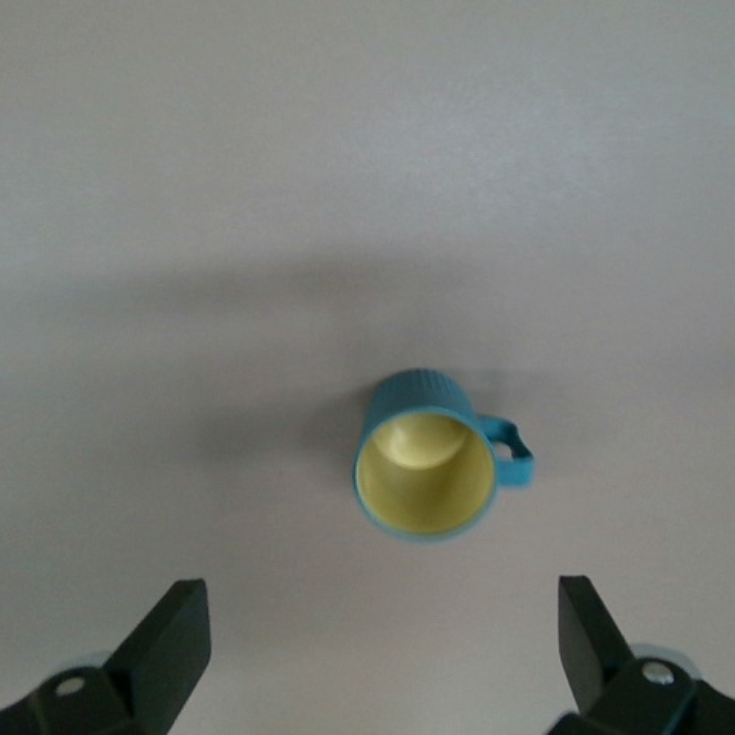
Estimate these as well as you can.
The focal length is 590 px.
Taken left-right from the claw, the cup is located 16 mm right.
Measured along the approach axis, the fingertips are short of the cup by 251 mm.
